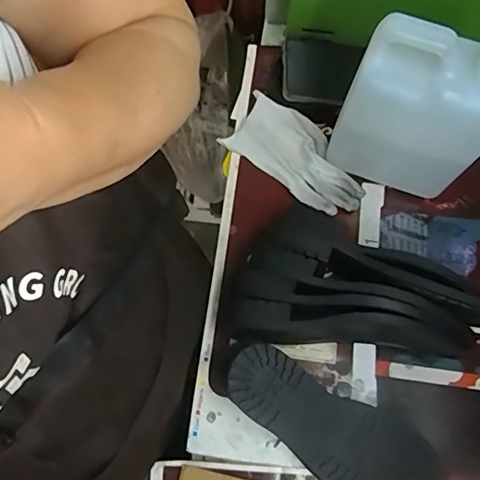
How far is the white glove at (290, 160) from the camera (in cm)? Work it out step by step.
Edge pixels: (241, 121), (359, 207)
Actual size ≈ 16.1 cm
Size in the image = √((359 - 241)² + (207 - 121)²) = 146 px
Focal length ≈ 480 px
Depth = focal length × actual size / size in the image = 480 × 16.1 / 146 = 52.9 cm
